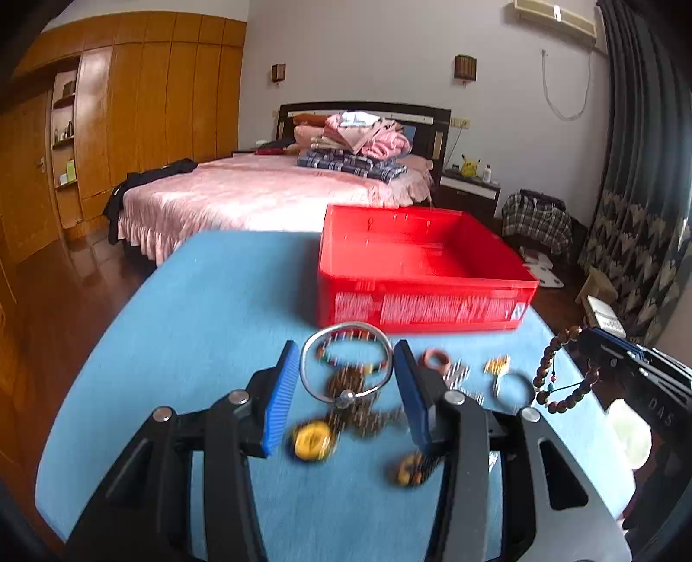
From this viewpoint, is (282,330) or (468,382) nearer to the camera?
(468,382)

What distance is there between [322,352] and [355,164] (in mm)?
1309

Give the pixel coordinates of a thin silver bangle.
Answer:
[308,381]

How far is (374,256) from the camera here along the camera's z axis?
16.11 inches

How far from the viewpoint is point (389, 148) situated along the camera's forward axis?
1.270 meters

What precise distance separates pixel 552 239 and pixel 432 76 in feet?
5.795

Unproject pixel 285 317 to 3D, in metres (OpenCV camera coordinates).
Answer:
(-0.066, 0.036, 0.277)

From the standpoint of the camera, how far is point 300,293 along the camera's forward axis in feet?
1.038

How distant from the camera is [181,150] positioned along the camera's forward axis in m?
2.471

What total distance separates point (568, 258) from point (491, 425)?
238.1 centimetres

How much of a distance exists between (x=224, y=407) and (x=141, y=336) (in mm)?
251

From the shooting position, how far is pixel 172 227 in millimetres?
833

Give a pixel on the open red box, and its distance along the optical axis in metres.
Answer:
[424, 268], 0.385 metres

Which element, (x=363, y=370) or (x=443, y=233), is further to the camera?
(x=443, y=233)

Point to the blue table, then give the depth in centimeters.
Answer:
(207,311), 27.2 centimeters

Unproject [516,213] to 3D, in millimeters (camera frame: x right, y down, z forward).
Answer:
(1332, -554, 1746)

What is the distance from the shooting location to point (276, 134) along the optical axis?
111.93 inches

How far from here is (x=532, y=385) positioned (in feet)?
0.668

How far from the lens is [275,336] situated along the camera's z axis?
0.253m

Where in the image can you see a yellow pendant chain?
(312, 440)

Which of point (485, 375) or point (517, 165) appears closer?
point (485, 375)

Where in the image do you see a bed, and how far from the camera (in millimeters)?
(268, 194), 873 millimeters
